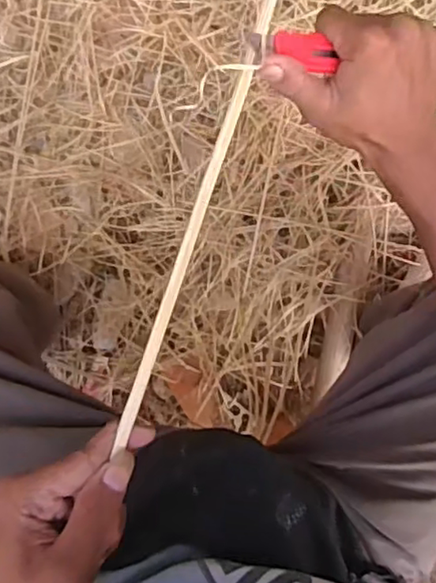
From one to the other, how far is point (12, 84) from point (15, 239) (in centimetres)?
21.9

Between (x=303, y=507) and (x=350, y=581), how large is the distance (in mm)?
72

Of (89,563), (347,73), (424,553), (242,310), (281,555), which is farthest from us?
(242,310)

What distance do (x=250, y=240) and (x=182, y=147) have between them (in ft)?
0.552

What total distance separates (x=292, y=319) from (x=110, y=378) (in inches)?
10.58

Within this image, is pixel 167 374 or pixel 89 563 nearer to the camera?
pixel 89 563

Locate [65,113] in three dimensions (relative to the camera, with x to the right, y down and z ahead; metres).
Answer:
(-0.216, -0.255, 0.888)

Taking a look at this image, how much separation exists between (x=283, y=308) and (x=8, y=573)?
1.928ft

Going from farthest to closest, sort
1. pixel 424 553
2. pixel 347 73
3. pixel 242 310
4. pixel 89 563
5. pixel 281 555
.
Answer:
pixel 242 310, pixel 424 553, pixel 281 555, pixel 347 73, pixel 89 563

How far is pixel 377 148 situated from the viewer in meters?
0.398

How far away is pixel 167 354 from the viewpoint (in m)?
0.889

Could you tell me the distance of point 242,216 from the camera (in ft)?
2.843

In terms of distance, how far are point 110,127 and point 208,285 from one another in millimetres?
266

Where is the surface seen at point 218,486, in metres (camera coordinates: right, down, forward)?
(0.001, 0.153, 0.496)

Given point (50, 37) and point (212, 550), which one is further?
point (50, 37)

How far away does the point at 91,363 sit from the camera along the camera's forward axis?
88.9 cm

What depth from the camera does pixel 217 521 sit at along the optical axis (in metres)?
0.490

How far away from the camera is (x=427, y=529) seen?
0.513m

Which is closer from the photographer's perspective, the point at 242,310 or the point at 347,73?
the point at 347,73

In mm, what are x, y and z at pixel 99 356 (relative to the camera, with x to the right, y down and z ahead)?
(-165, 90, 886)

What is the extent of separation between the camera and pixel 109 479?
0.341 metres

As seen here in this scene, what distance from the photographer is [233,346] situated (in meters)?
0.887

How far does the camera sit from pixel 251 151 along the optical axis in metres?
0.868
